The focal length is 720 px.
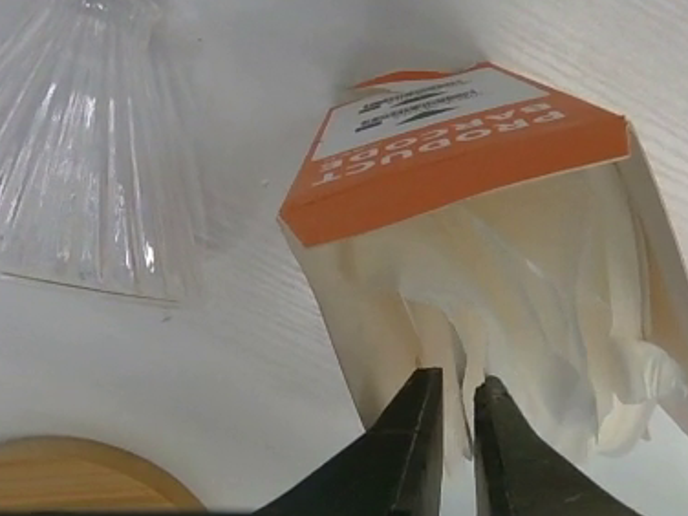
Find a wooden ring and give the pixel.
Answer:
(64, 476)

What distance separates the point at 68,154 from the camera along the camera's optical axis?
246mm

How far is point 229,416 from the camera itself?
0.900 feet

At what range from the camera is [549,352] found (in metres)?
0.151

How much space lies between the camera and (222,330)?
262mm

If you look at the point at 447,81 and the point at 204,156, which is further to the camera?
the point at 204,156

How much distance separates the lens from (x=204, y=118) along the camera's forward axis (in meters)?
0.237

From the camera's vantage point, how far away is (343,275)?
5.84 inches

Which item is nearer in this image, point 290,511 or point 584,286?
point 290,511

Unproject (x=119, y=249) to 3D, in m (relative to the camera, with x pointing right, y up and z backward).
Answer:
(-0.075, 0.002, -0.256)

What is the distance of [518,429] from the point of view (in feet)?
0.348

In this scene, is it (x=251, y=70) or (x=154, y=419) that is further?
(x=154, y=419)

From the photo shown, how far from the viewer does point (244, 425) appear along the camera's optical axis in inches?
10.83

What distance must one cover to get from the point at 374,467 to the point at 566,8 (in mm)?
169

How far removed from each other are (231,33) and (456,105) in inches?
3.95

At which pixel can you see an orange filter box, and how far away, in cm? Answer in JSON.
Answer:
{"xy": [451, 149], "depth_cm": 10.7}

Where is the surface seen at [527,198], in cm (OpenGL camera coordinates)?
(3.8, 1.2, -14.6)

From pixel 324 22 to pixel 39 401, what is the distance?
0.572 feet

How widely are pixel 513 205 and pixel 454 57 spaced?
0.295 ft

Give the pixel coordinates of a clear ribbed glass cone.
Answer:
(57, 156)
